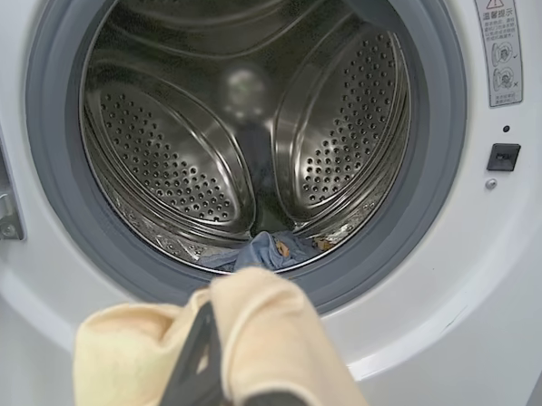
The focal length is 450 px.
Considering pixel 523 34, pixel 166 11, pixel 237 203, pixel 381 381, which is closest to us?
pixel 523 34

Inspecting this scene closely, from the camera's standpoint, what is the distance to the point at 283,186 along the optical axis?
75.0 cm

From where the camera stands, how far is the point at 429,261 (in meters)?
0.403

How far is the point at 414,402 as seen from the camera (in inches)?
17.52

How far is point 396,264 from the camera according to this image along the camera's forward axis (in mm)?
404

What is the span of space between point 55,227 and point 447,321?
1.167 feet

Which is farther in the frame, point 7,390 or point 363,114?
point 363,114

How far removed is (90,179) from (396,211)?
26.9 centimetres

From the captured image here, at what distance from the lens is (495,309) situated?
40.7 centimetres

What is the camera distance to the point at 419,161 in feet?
1.228

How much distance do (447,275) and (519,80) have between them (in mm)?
172

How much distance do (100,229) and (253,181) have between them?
15.41 inches

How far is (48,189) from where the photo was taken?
34.8 cm

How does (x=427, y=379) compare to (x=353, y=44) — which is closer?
(x=427, y=379)

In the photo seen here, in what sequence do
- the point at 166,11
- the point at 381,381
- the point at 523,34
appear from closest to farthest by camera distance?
1. the point at 523,34
2. the point at 381,381
3. the point at 166,11

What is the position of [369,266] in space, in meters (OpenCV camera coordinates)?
(0.087, 0.058, 0.401)

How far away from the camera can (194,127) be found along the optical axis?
2.257ft

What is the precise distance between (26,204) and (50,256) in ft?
0.163

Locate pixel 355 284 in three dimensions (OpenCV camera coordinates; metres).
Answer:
(0.076, 0.074, 0.407)

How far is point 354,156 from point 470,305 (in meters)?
0.377

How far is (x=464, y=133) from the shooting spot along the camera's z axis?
359 mm

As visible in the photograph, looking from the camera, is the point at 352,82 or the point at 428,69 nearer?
the point at 428,69

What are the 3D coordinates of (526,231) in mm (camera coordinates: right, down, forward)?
(212, 24, 381)
